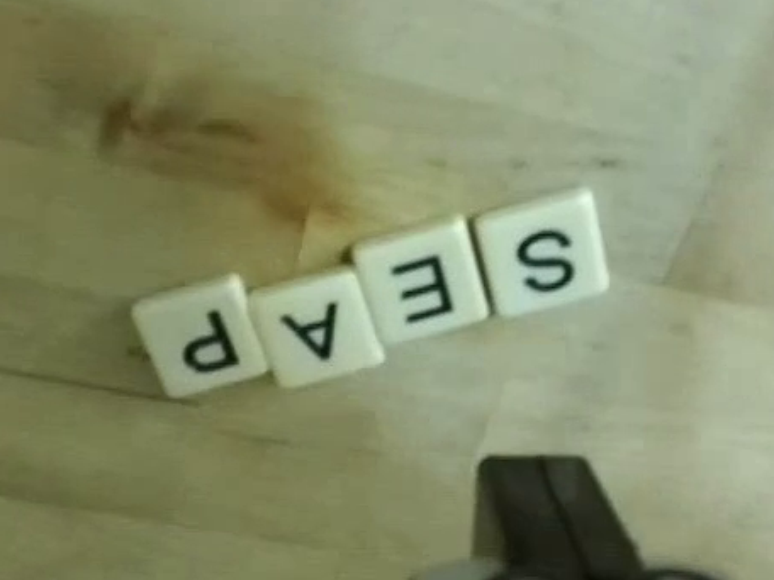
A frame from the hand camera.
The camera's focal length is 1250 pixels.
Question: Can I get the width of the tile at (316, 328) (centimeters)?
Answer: 1.9 cm

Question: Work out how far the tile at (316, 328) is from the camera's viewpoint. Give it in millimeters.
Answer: 205 mm

